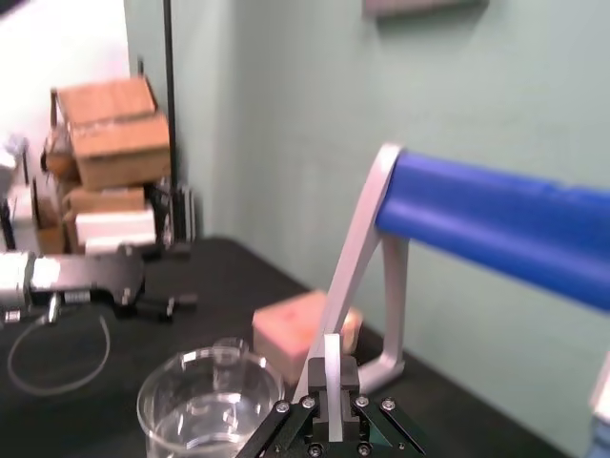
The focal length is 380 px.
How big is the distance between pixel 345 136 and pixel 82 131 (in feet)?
3.983

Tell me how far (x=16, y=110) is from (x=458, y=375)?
8.368 ft

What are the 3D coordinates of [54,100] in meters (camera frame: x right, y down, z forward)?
(-1.054, -0.558, 1.543)

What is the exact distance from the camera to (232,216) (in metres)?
1.496

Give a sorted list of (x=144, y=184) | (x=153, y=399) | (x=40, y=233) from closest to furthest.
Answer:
(x=153, y=399), (x=144, y=184), (x=40, y=233)

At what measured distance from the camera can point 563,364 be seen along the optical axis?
23.81 inches

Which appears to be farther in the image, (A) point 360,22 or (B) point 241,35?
(B) point 241,35

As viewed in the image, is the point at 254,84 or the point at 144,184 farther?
the point at 144,184

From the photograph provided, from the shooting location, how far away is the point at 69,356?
44.3 centimetres

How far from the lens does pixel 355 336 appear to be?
0.484 m

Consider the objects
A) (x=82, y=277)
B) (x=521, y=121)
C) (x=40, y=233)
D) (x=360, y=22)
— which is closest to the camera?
(x=82, y=277)

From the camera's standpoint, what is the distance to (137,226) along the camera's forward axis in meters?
1.653

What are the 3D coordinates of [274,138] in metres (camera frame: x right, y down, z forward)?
(-0.105, -0.299, 1.168)

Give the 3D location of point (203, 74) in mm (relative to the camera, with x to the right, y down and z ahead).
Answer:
(-423, -644, 1502)

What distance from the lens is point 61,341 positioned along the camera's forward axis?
0.469m

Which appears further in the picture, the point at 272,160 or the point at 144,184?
the point at 144,184

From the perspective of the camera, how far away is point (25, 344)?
45.8cm

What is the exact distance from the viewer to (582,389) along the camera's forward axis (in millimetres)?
588

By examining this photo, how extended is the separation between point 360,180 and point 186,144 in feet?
3.784

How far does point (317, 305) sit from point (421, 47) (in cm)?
54.5

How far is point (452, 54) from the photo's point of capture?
26.41 inches

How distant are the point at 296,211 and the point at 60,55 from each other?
1.920 metres

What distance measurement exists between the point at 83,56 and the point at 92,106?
0.873m
